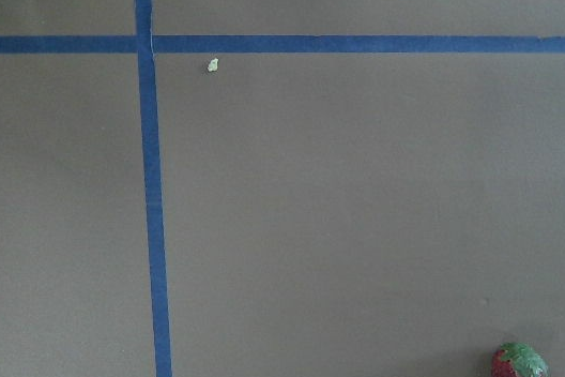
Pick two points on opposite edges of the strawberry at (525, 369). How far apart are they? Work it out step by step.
True span ≈ 3.3 cm
Edge pixels: (491, 369), (547, 369)
Span in pixels = 547 - 491 = 56 px
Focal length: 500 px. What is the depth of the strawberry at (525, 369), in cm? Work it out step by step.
Depth = focal length · true span / span in pixels = 500 · 3.3 / 56 = 29.5 cm
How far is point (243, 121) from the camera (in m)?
0.295
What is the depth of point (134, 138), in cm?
29.2
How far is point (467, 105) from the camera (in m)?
0.301
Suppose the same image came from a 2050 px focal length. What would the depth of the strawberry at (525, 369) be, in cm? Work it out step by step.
Depth = focal length · true span / span in pixels = 2050 · 3.3 / 56 = 120.8 cm
